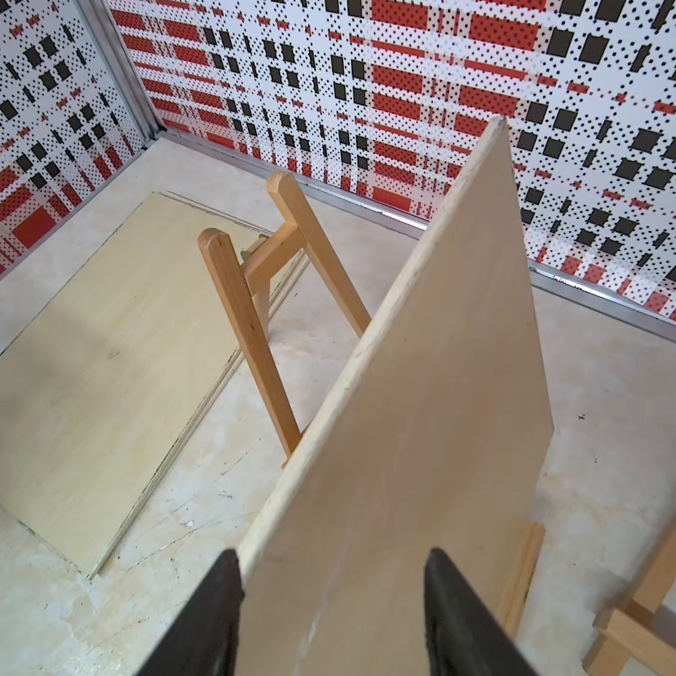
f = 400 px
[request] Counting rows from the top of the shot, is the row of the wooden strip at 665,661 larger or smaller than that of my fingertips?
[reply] larger
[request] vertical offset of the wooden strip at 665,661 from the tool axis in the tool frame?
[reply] 25.5 cm down
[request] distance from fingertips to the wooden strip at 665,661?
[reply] 38.5 cm
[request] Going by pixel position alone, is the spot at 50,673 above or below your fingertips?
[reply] below
